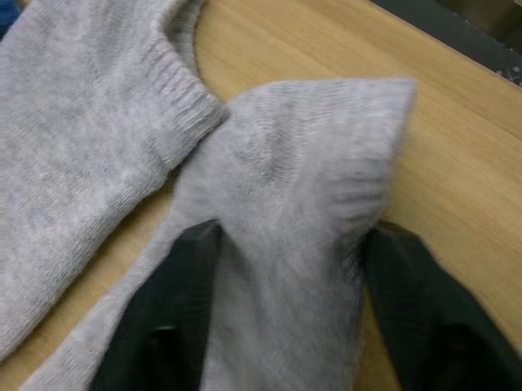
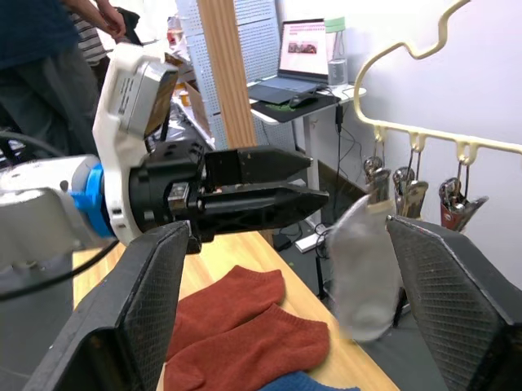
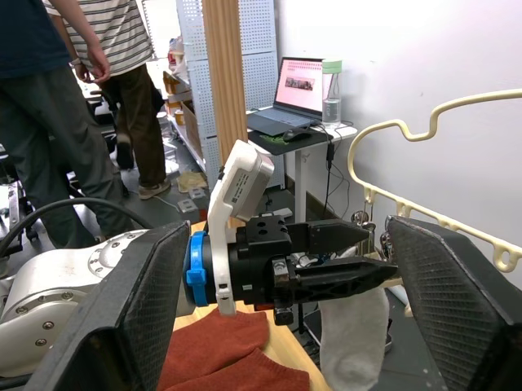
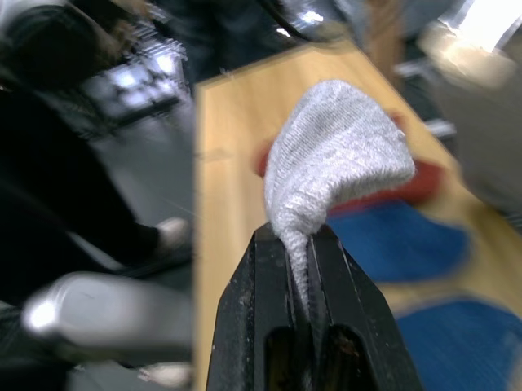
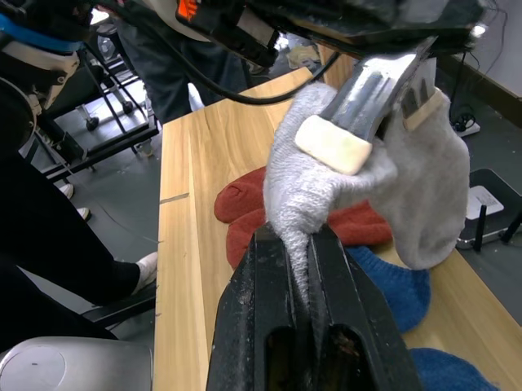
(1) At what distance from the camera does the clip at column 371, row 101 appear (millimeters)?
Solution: 85
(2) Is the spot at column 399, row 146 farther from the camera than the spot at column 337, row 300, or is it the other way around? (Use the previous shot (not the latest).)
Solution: spot at column 399, row 146
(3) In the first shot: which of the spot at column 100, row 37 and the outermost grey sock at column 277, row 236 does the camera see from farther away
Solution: spot at column 100, row 37
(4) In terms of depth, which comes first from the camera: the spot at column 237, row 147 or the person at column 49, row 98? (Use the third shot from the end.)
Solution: spot at column 237, row 147
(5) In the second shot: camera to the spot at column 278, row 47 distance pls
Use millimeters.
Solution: 1452
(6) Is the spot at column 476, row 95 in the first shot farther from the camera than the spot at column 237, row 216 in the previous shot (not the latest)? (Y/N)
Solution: N
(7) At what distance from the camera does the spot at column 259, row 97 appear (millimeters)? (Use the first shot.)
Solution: 109
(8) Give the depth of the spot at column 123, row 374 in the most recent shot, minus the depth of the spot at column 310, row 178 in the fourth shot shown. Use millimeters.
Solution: 244
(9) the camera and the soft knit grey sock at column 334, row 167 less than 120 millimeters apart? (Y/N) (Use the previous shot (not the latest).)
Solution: Y
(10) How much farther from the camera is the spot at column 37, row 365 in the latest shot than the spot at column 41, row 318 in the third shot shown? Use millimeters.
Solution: 126
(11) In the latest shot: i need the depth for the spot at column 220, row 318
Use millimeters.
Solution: 63
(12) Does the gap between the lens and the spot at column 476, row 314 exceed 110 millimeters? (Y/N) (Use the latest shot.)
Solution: Y
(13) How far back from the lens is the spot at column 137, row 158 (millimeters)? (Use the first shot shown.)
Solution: 109
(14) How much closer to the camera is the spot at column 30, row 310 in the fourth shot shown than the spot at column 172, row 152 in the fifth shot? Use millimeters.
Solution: 158
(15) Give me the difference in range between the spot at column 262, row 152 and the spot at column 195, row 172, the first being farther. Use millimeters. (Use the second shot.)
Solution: 38
